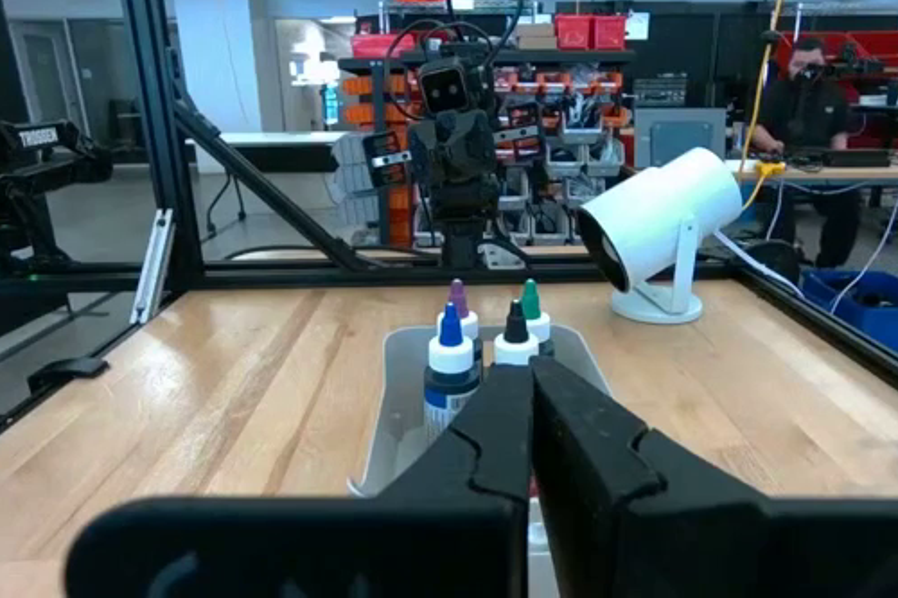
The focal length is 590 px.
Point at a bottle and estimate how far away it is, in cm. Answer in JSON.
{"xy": [451, 372], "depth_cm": 35.2}
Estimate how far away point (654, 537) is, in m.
0.051
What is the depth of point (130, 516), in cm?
3.5
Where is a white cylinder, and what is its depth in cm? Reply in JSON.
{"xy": [690, 187], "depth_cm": 59.8}
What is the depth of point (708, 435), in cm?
43.4
